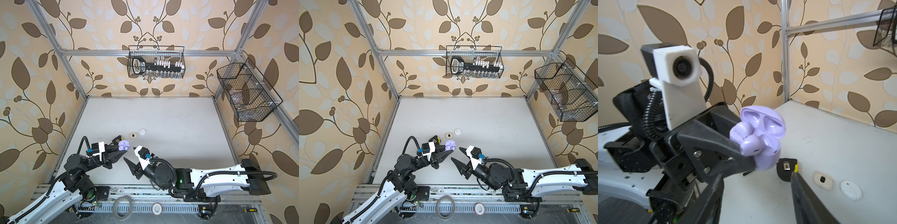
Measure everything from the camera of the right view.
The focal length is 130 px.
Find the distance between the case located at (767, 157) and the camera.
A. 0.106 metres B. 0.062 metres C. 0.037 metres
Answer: A
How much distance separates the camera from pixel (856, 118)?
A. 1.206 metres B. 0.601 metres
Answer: B
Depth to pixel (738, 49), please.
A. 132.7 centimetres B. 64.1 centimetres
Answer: B
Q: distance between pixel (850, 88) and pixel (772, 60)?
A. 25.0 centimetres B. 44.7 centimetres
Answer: B
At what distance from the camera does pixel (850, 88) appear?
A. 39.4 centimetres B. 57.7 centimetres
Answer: B
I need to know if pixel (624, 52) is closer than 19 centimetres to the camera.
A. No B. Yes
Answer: A
